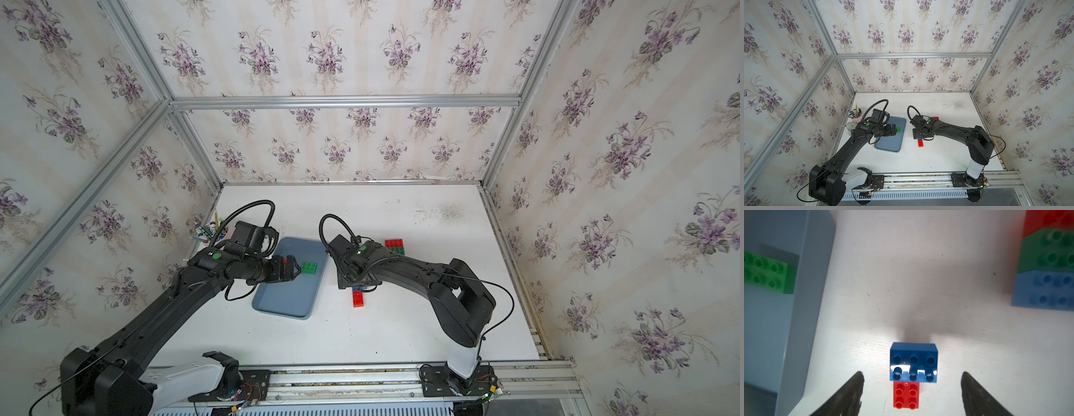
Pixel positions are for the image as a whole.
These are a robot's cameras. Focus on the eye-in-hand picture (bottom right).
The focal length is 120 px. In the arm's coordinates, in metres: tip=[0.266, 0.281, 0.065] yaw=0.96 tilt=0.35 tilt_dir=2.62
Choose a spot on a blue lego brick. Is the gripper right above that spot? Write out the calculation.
Blue lego brick: at (913, 363)
Where the gripper would land: (910, 365)
Offset right in the image ≈ 0.003 m
Offset up in the image ≈ 0.003 m
Image right, in the arm's axes = (cos(yaw), sin(yaw)) = (cos(0.96), sin(0.96)) = (0.574, 0.819)
Image up, in the arm's axes = (-sin(yaw), cos(yaw)) = (-0.819, 0.574)
Move = offset right × image right + offset up × image up = 0.003 × (0.574, 0.819) + 0.003 × (-0.819, 0.574) = (-0.001, 0.004) m
Target = tip + move = (0.266, 0.281) + (-0.001, 0.004) = (0.265, 0.285) m
Length of the move = √((-0.001)² + 0.004²) = 0.004 m
Lined up (within 0.02 m)? 0.004 < 0.02, so yes
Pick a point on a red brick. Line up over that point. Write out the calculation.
Red brick: at (906, 395)
Where the gripper would land: (910, 365)
Offset right in the image ≈ -0.006 m
Offset up in the image ≈ -0.048 m
Image right, in the arm's axes = (cos(yaw), sin(yaw)) = (cos(0.96), sin(0.96)) = (0.574, 0.819)
Image up, in the arm's axes = (-sin(yaw), cos(yaw)) = (-0.819, 0.574)
Move = offset right × image right + offset up × image up = -0.006 × (0.574, 0.819) + (-0.048) × (-0.819, 0.574) = (0.036, -0.032) m
Target = tip + move = (0.266, 0.281) + (0.036, -0.032) = (0.302, 0.249) m
Length of the move = √(0.036² + (-0.032)²) = 0.048 m
Lined up already (within 0.02 m)? 0.048 ≥ 0.02, so no
